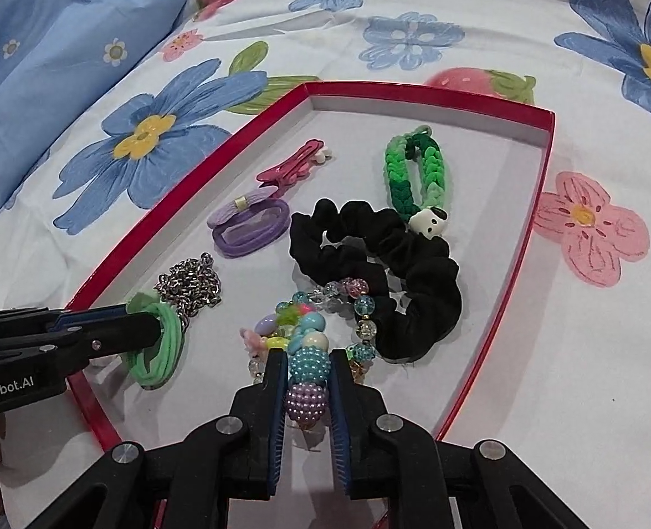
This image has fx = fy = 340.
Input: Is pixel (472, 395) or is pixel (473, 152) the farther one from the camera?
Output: Pixel (473, 152)
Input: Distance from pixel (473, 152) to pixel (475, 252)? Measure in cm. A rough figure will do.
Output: 8 cm
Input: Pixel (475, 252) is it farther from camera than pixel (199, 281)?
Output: No
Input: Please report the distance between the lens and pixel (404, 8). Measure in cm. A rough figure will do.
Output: 30 cm
